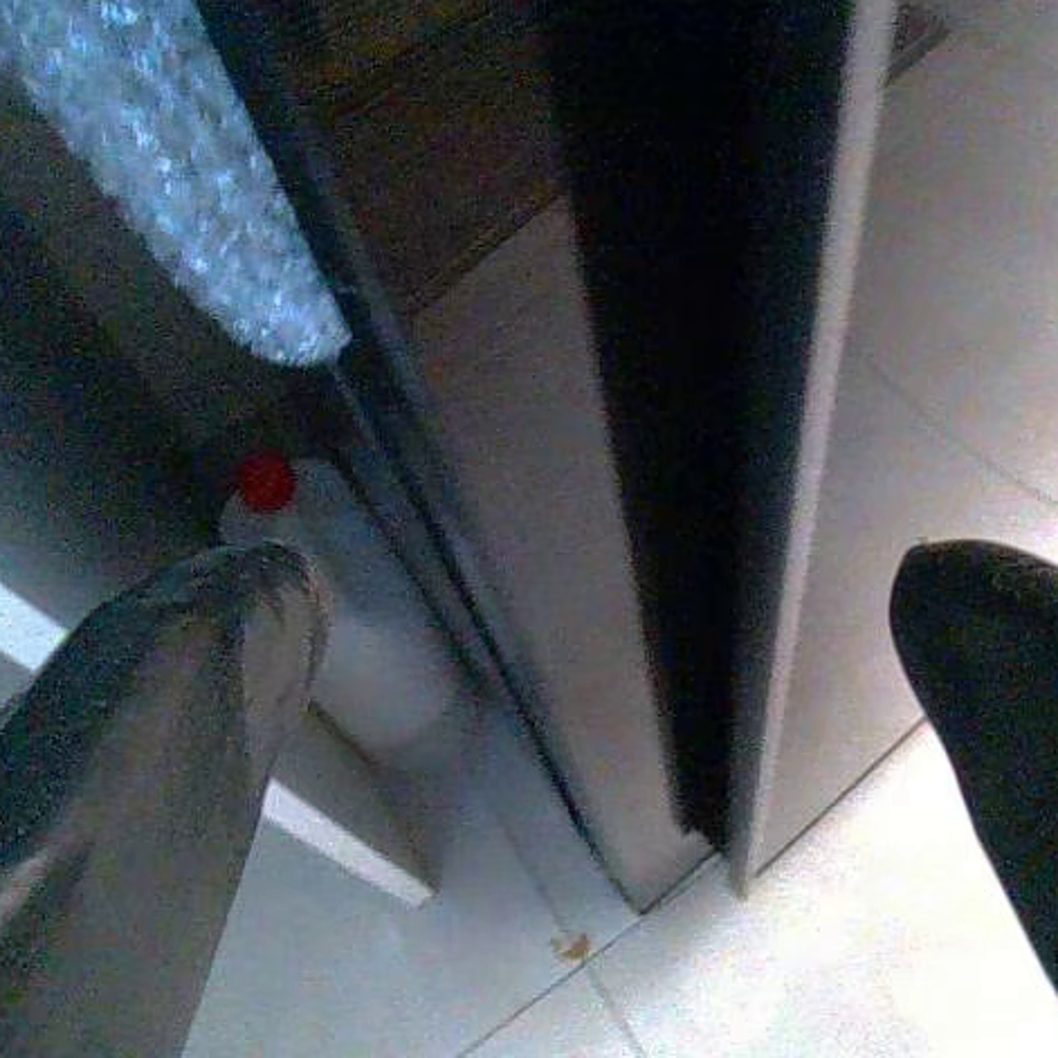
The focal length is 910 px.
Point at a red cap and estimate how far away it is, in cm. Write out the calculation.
Pixel: (263, 475)
Edges: (239, 481), (295, 481)
Apparent size = 295 − 239 = 56 px
Actual size ≈ 3.5 cm
Distance = focal length × actual size / apparent size = 910 × 3.5 / 56 = 56.9 cm
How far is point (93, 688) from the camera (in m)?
0.065
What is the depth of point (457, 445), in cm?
19.9
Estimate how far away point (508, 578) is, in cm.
24.9
